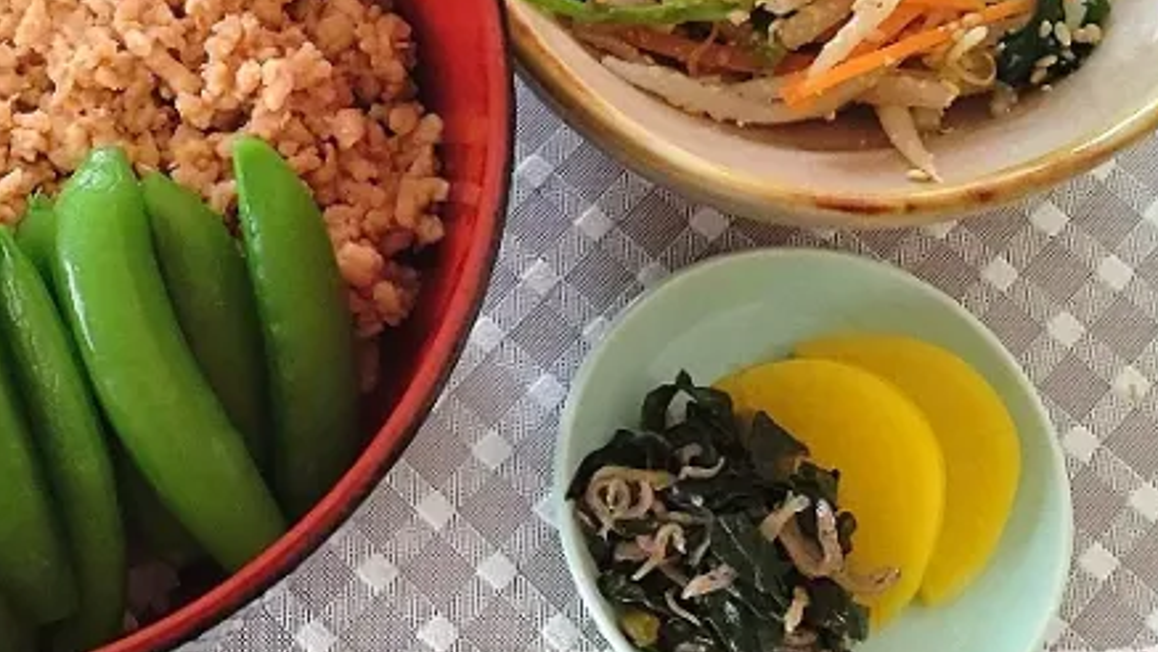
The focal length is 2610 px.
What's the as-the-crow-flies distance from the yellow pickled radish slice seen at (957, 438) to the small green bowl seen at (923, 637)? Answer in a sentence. The distance is about 3.1 centimeters.
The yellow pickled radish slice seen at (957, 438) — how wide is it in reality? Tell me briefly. roughly 3.7 centimeters
